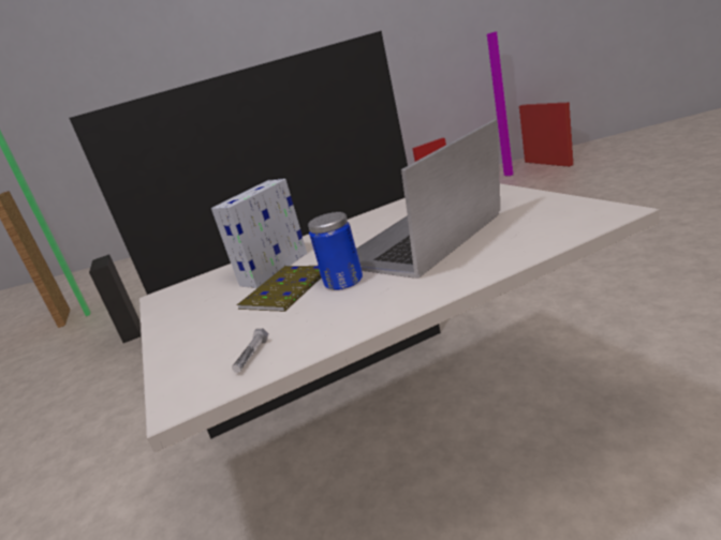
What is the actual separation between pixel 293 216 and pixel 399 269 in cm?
32.4

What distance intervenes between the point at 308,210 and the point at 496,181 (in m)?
0.729

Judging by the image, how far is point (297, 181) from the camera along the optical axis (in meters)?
1.592

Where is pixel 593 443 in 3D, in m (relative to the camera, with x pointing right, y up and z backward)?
(0.623, -0.465, -1.375)

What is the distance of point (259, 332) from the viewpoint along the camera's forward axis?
31.96 inches

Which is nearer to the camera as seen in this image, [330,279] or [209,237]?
[330,279]

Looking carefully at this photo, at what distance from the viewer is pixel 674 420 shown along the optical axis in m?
1.393

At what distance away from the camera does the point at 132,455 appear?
1.717m

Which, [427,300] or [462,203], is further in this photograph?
[462,203]

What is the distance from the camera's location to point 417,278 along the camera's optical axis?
0.917 m

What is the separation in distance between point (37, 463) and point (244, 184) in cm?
138.9

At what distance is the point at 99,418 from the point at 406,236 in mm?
1666

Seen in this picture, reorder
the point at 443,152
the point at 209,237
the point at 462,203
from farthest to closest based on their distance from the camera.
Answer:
the point at 209,237, the point at 462,203, the point at 443,152

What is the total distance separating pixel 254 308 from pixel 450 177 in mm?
451

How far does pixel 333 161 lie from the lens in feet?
5.336

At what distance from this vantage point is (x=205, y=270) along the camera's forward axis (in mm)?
1539

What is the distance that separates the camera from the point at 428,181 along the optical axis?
2.881 ft

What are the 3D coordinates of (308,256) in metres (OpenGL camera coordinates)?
(-0.125, 0.033, -1.160)

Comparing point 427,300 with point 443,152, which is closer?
point 427,300

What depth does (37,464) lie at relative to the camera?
1.787 meters

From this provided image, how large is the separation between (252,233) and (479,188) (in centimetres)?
48.1

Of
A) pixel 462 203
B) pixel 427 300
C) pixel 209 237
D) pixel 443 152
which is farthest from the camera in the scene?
pixel 209 237

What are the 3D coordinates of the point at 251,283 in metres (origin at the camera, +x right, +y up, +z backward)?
(-0.240, -0.029, -1.053)
